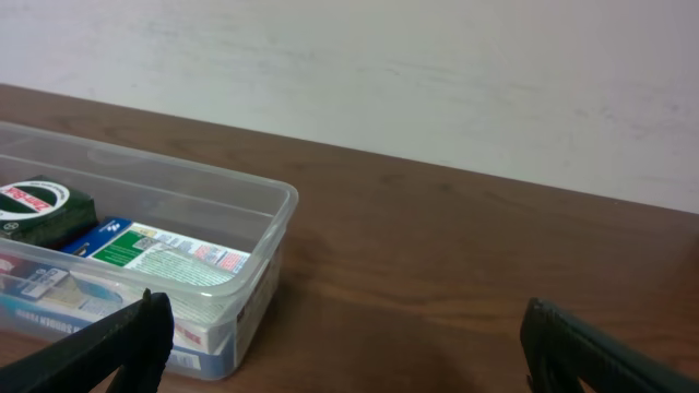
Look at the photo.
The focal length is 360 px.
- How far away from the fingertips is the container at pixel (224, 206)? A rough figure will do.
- Something like 0.24 meters.
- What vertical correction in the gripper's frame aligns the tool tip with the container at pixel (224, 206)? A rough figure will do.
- Shift 0.07 meters down.
